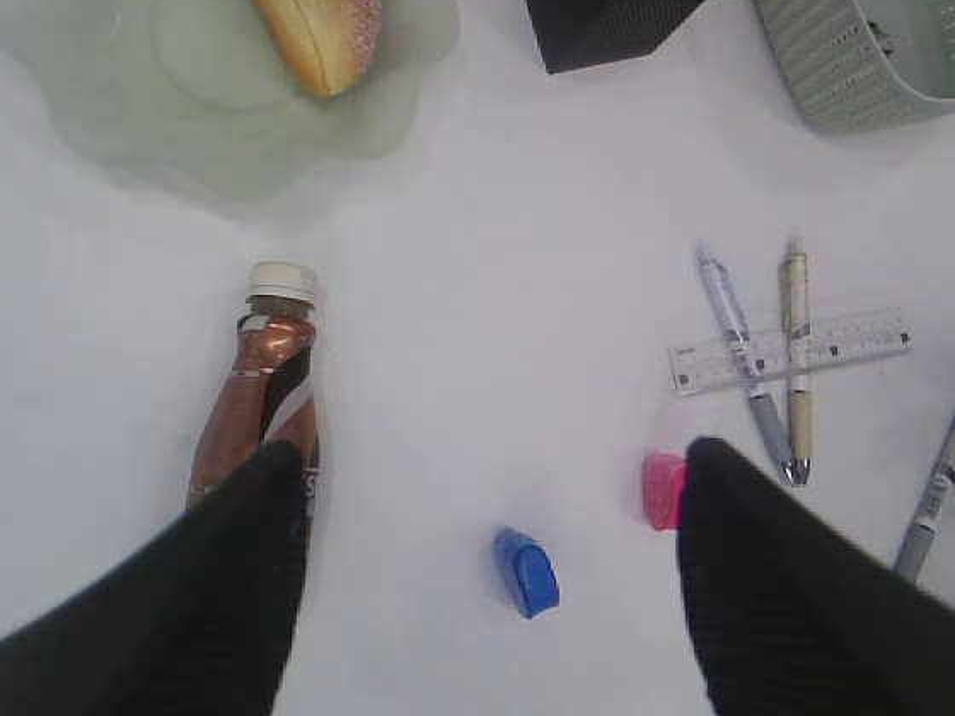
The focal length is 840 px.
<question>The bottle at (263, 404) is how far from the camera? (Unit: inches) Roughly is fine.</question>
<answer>15</answer>
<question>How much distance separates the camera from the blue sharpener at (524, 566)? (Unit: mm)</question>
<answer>411</answer>
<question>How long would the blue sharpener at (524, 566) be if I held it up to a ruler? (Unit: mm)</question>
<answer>46</answer>
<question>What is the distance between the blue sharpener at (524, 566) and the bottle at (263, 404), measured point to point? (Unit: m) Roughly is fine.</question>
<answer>0.15</answer>
